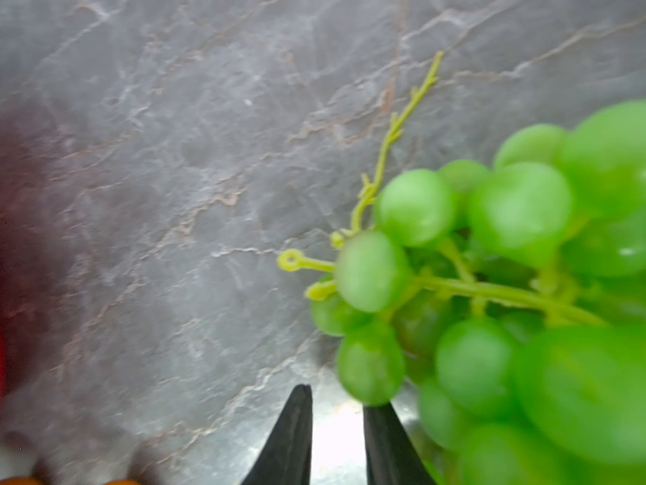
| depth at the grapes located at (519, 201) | 5.1 cm. |
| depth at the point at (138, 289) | 12.7 cm. |
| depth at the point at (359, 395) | 6.9 cm. |
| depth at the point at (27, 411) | 15.1 cm. |
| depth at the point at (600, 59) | 7.8 cm. |
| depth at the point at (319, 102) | 10.0 cm. |
